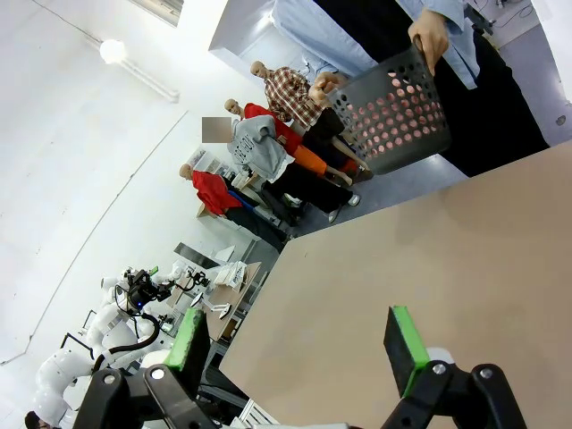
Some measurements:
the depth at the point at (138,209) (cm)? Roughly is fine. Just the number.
389

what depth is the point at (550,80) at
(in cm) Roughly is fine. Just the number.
148

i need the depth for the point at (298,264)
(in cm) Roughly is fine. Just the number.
111

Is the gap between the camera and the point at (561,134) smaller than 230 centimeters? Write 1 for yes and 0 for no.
1

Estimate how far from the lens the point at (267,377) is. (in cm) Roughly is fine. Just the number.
80

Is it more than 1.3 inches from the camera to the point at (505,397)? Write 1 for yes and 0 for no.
1

